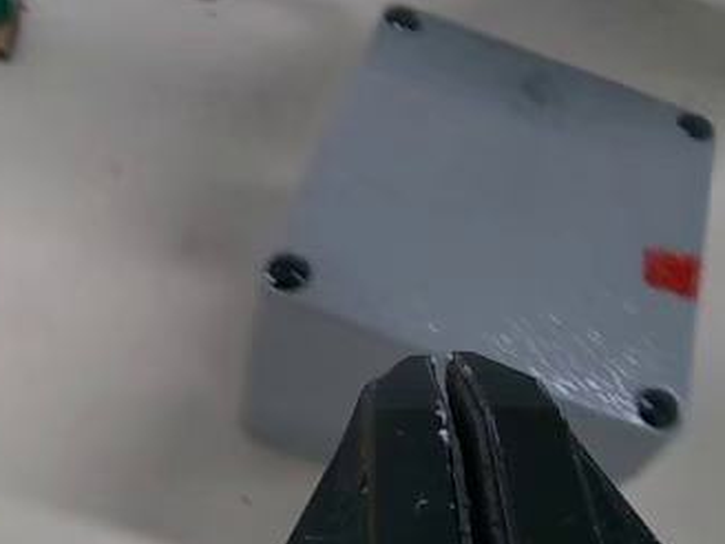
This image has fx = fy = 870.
Question: Which is nearest the camera out of point (586, 399) and point (158, 149)?
Answer: point (586, 399)

Question: Guess how far the flat grey lid at pixel (502, 226) is from the lens. Answer skip if you can't see it.
Answer: 14.6 cm

